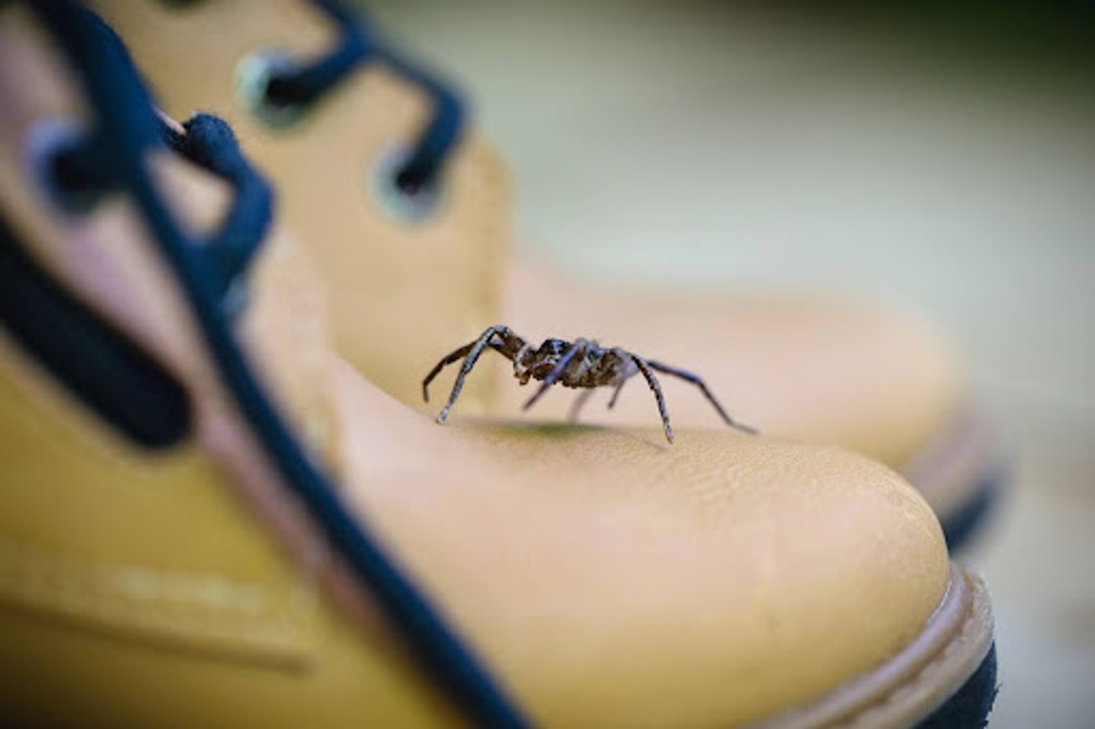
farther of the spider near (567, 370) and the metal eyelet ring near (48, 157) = The spider.
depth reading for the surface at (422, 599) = 6.9 in.
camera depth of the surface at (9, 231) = 6.7 in.
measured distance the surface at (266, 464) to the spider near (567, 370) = 2.2 in.
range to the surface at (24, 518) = 6.8 in.
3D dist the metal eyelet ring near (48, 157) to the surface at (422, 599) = 2.6 in.
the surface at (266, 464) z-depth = 6.8 in.
